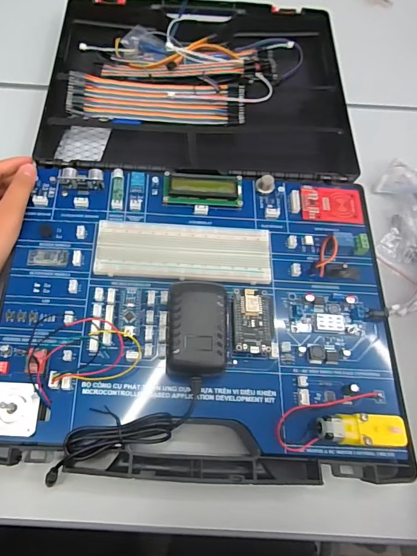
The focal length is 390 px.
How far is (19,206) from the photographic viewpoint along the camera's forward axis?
35.3cm

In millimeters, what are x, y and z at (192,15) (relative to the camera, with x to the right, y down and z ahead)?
(-26, -341, 523)

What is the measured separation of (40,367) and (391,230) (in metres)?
0.399

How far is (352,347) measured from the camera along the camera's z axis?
0.360 m

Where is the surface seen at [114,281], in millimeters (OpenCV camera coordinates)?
(-91, 5, 357)

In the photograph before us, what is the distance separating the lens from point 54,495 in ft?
1.002

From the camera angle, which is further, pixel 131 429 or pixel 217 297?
pixel 217 297

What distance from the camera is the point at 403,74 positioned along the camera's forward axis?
0.610m

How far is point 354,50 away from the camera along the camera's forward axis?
63.2 cm

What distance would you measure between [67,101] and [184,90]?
0.467ft

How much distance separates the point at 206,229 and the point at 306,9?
1.273 ft

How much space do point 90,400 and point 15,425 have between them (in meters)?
0.063

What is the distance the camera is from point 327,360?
13.88 inches

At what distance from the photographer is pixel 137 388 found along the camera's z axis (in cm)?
31.9

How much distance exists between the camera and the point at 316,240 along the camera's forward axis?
404mm

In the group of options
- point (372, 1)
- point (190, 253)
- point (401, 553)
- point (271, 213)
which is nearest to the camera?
point (190, 253)

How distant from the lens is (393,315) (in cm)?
42.4

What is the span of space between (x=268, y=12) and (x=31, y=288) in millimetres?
488

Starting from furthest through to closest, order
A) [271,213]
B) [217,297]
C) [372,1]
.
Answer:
[372,1] → [271,213] → [217,297]

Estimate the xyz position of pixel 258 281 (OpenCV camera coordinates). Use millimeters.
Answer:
(43, 5, 371)

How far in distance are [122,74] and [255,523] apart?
515mm

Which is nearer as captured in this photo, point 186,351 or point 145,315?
point 186,351
